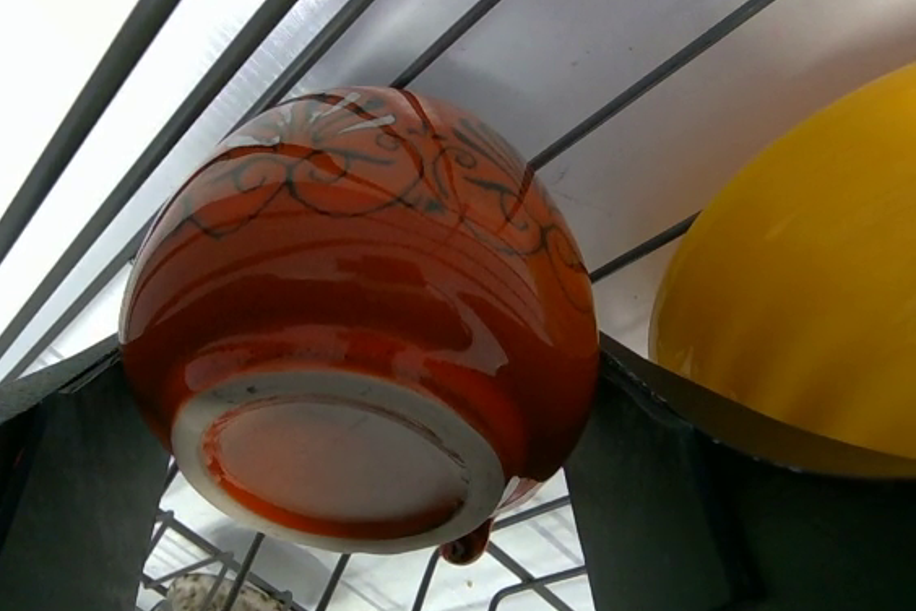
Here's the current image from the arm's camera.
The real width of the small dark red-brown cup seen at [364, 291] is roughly 0.080 m.
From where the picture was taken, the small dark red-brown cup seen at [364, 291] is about 0.089 m away.
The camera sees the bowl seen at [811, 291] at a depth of 0.105 m.
